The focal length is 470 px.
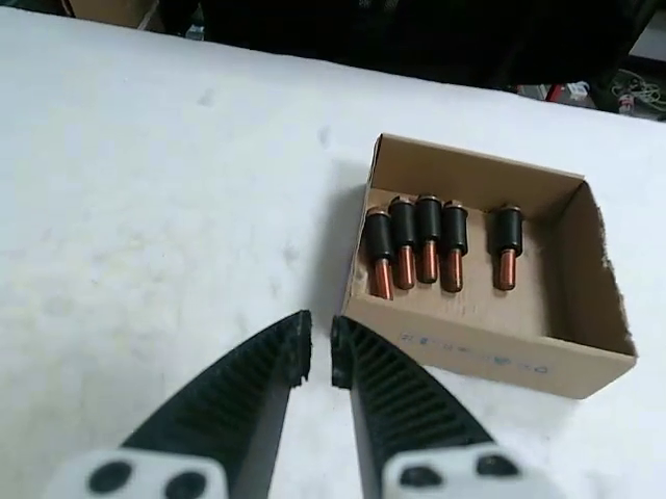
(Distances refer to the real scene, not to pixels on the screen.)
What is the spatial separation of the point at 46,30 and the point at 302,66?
0.25 m

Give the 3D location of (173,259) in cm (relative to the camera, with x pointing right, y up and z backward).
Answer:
(-10.9, -0.6, -30.3)

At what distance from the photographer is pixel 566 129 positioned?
0.45 meters

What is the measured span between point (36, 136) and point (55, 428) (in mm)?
237

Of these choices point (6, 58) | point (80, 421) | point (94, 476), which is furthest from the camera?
point (6, 58)

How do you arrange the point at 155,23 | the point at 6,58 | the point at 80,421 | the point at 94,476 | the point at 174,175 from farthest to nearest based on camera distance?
the point at 155,23
the point at 6,58
the point at 174,175
the point at 80,421
the point at 94,476

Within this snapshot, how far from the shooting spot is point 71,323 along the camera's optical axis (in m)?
0.27

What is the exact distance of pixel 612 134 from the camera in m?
0.46

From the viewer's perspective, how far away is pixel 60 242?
0.983 feet

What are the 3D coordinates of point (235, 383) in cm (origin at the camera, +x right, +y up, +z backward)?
(-2.3, -2.9, -10.3)

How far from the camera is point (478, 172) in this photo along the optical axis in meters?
0.34

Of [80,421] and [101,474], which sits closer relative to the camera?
[101,474]

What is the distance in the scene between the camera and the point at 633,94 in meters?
1.84

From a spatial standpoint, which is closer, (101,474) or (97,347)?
(101,474)

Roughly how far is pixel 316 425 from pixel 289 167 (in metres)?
0.20

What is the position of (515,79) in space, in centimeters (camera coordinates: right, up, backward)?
(24.7, 24.3, -67.0)

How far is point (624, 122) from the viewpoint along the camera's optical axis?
0.47 m

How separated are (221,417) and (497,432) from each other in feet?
0.69

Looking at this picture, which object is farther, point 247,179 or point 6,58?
point 6,58

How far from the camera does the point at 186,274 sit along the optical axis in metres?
0.30

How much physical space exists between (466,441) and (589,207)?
28.1 centimetres

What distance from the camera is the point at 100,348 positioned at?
0.847 ft

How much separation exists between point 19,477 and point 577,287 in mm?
327
